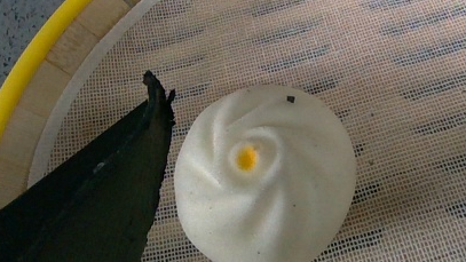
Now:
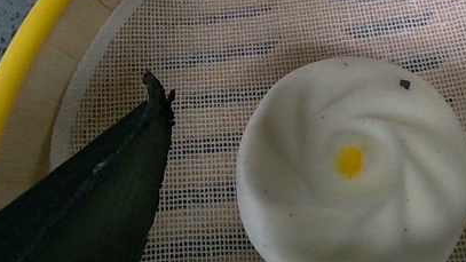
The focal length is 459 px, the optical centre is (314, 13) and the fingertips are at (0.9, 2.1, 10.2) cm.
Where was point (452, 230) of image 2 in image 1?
[333, 204]
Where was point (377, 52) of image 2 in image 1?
[287, 81]
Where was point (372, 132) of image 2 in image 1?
[263, 136]
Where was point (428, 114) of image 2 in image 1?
[310, 119]
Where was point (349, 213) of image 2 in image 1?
[249, 198]
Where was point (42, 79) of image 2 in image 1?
[18, 135]
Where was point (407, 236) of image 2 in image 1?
[295, 210]
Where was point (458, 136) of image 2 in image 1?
[336, 133]
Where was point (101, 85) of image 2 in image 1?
[67, 137]
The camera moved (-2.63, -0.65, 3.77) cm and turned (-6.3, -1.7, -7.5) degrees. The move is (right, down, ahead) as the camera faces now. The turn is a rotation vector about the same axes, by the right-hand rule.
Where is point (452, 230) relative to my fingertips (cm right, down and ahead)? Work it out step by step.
Same point in image 1: (333, 204)
Lens distortion: small
Corrected for the turn = (333, 204) rotated by (6.3, 1.7, 7.5) degrees = (325, 149)
Disparity in x = 325 - 452 = -127 px
Pixels from centre = 325 - 314 = 11 px
Depth = (focal length * move right - pixels from centre * move ahead) / disparity = (459 * (-2.63) - 11 * 3.77) / (-127) = (-1207.17 - 41.47) / (-127) = -1248.64 / (-127) = 9.8 cm
Right of the camera = (x - centre x) * depth / focal length = (452 - 314) * 9.8 / 459 = 2.9 cm
Down from the camera = (y - centre y) * depth / focal length = (230 - 13) * 9.8 / 459 = 4.6 cm
From the fingertips = (right, down, depth) - fingertips = (2.9, 4.6, 9.8) - (0.9, 2.1, 10.2) = (2.0, 2.5, -0.4) cm
Between the fingers? no
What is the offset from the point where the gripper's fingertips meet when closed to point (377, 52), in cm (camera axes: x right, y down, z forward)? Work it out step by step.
Same point in image 1: (287, 81)
Lens distortion: small
Corrected for the turn = (287, 81) rotated by (6.3, 1.7, 7.5) degrees = (296, 27)
Disparity in x = 296 - 377 = -81 px
Pixels from centre = 296 - 314 = -18 px
Depth = (focal length * move right - pixels from centre * move ahead) / disparity = (459 * (-2.63) - (-18) * 3.77) / (-81) = (-1207.17 - (-67.86)) / (-81) = -1139.31 / (-81) = 14.1 cm
Right of the camera = (x - centre x) * depth / focal length = (377 - 314) * 14.1 / 459 = 1.9 cm
Down from the camera = (y - centre y) * depth / focal length = (52 - 13) * 14.1 / 459 = 1.2 cm
From the fingertips = (right, down, depth) - fingertips = (1.9, 1.2, 14.1) - (0.9, 2.1, 10.2) = (1.0, -0.9, 3.9) cm
Between the fingers? no
